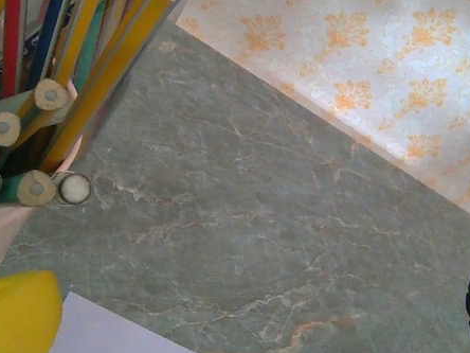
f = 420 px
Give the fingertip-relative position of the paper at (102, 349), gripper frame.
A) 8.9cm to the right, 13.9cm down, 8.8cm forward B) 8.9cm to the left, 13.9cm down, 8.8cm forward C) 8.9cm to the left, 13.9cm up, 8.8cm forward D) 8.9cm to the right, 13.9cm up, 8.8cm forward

B

